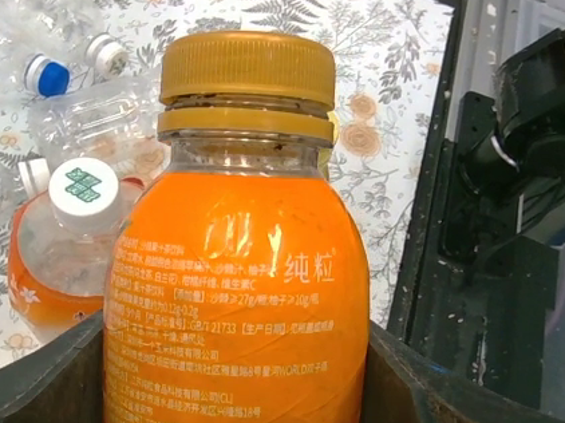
Does the white cap at (83,185) fit in 0.05 m of space side to side? Yes.
Depth estimate for the yellow cap at (244,62), please. Reply in plain English. It's about 0.10 m away.
please estimate depth for the orange bottle at (236,315)
Reply in plain English. It's 0.10 m away.
